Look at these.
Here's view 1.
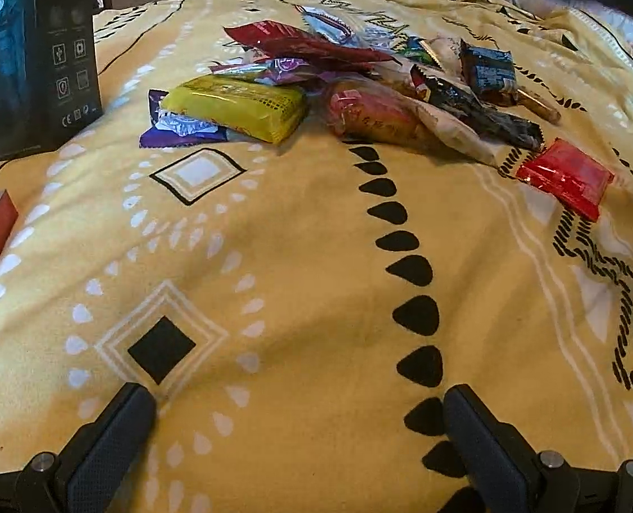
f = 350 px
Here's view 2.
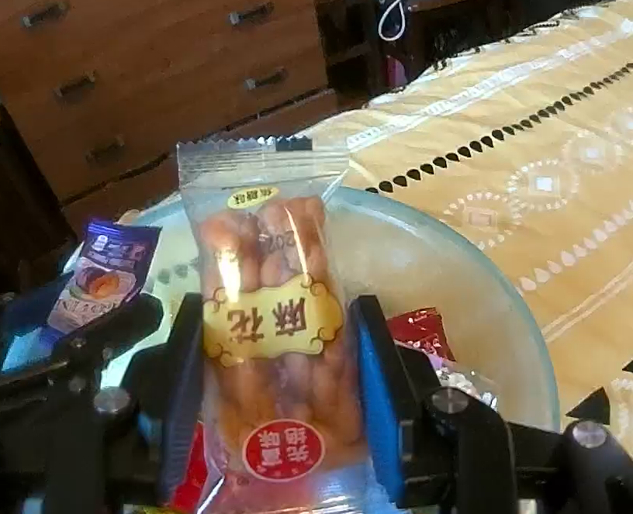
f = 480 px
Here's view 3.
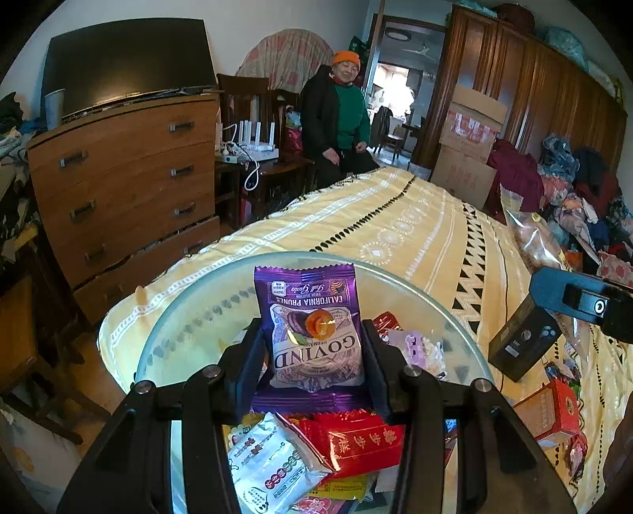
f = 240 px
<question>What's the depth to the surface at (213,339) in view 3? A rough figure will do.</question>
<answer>approximately 30cm</answer>
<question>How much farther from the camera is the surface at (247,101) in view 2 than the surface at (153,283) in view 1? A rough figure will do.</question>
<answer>104cm</answer>
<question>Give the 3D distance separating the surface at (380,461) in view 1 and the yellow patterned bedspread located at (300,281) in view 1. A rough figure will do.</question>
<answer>approximately 7cm</answer>
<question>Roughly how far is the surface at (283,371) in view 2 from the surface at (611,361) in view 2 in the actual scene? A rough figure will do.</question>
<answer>approximately 37cm</answer>
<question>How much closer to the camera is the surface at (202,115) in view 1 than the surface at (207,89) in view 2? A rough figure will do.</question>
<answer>89cm</answer>
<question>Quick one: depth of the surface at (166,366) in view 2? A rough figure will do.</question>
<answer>approximately 10cm</answer>
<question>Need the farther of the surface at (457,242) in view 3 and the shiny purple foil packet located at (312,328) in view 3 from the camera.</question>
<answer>the surface at (457,242) in view 3</answer>
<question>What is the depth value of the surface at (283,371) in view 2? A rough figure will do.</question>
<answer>approximately 11cm</answer>
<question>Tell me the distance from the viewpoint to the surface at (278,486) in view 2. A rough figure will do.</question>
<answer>approximately 11cm</answer>
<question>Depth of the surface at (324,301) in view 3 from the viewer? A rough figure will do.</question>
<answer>approximately 11cm</answer>
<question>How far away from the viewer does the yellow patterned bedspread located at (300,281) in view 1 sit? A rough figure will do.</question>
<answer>approximately 12cm</answer>
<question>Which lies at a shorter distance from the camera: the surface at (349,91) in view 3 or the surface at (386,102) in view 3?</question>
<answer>the surface at (349,91) in view 3</answer>
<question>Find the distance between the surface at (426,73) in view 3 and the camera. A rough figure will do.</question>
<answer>approximately 314cm</answer>
